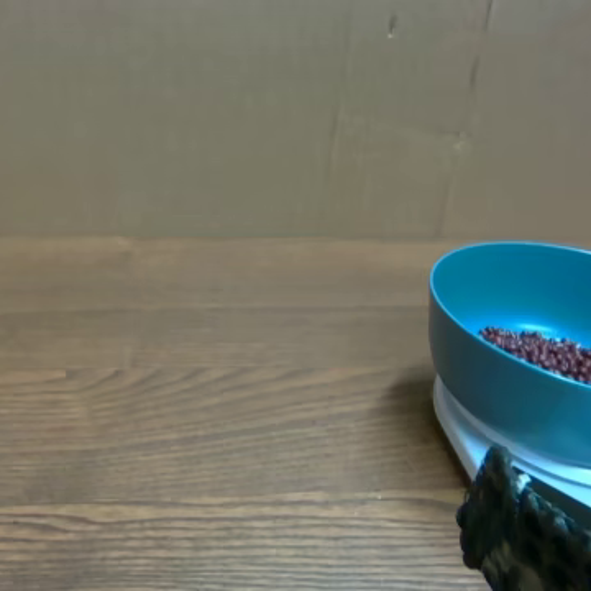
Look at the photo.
Straight-line range from the fingertips to the round blue bowl at column 575, row 294: thirty-eight centimetres.
